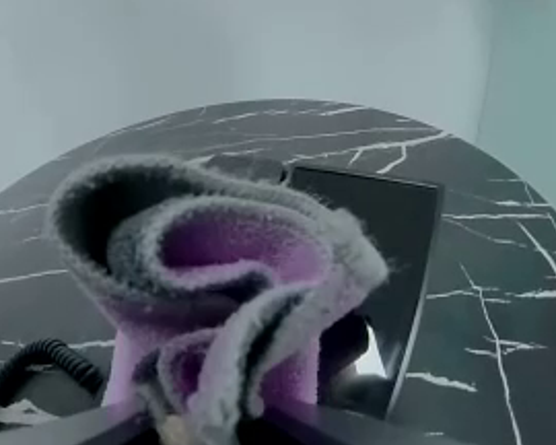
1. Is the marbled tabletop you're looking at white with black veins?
No, it's dark with white veins.
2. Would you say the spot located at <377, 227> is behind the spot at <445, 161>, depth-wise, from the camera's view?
nope
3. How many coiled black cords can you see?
There is one coiled black cord.
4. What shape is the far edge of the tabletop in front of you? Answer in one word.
Curved
